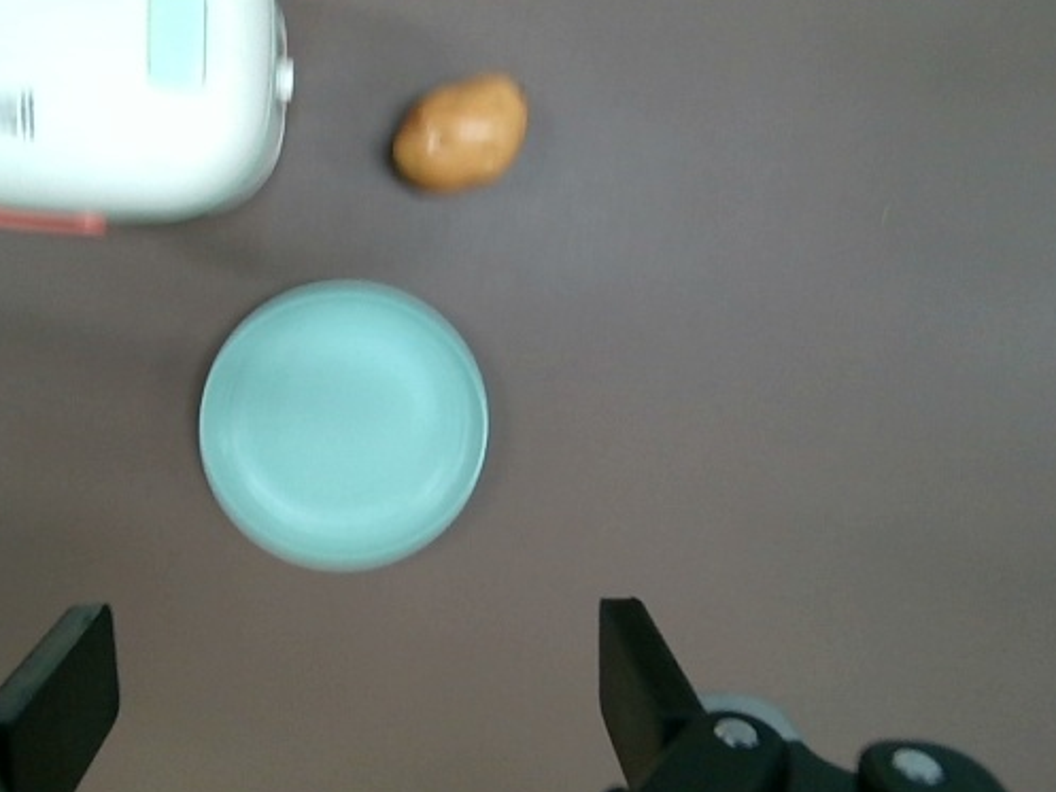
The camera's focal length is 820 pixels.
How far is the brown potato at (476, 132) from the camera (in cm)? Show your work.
Actual size ≈ 8.0 cm
Edges: (398, 132), (523, 132)
Size in pixels = 523 − 398 = 125 px
Depth = focal length × actual size ÷ size in pixels = 820 × 8.0 ÷ 125 = 52.5 cm
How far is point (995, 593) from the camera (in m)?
0.64
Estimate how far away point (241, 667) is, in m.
0.60
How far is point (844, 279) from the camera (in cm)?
59.9
